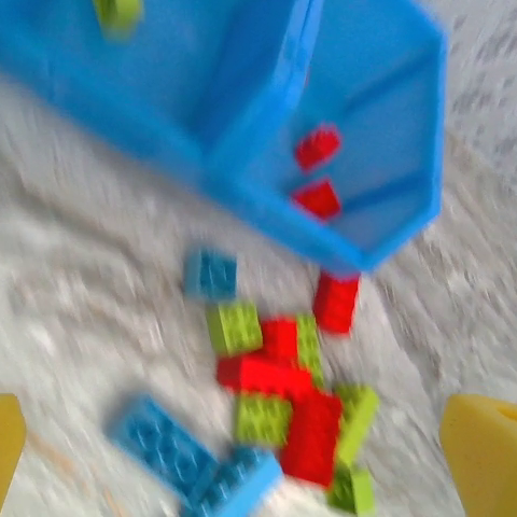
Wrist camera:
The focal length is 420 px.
Which gripper-frame move puts the fingers right at the blue brick @ (147,433)?
A) left: 2 inches, down: 5 inches, forward: 4 inches
B) left: 2 inches, up: 5 inches, forward: 4 inches
C) right: 2 inches, down: 5 inches, forward: 4 inches
D) right: 2 inches, up: 5 inches, forward: 4 inches
A
Is the lime brick @ (360,399) less than 7.1 inches from where the fingers end?
A) No
B) Yes
A
With respect to the TCP, which is closer, the lime green lego @ (233,322) or the blue tray @ (201,96)?
A) the blue tray
B) the lime green lego
B
